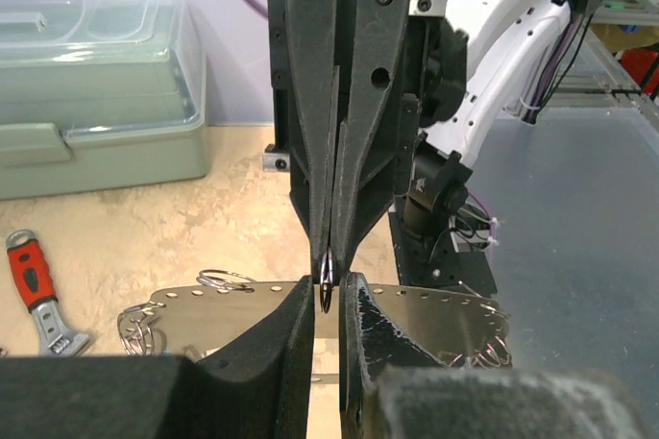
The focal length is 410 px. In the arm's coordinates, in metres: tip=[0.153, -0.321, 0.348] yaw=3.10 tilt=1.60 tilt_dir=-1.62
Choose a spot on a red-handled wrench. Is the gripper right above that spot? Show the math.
Red-handled wrench: at (62, 342)
Where the gripper would land: (333, 279)
Gap right in the picture: about -0.301 m
Gap up in the picture: about 0.120 m (measured parallel to the ground, though from here the point appears below the landing spot)
Picture right, in the arm's axes = (cos(yaw), sin(yaw)) = (cos(3.10), sin(3.10)) = (-0.999, 0.042)
Picture up, in the arm's axes = (-sin(yaw), cos(yaw)) = (-0.042, -0.999)
Move = gap right * picture right + gap up * picture up = -0.301 * (-0.999, 0.042) + 0.120 * (-0.042, -0.999) = (0.296, -0.133) m
Goal = tip + move = (0.153, -0.321) + (0.296, -0.133) = (0.449, -0.454) m
Length of the move = sqrt(0.296^2 + (-0.133)^2) = 0.325 m
Lined up (within 0.02 m)? 0.325 >= 0.02, so no
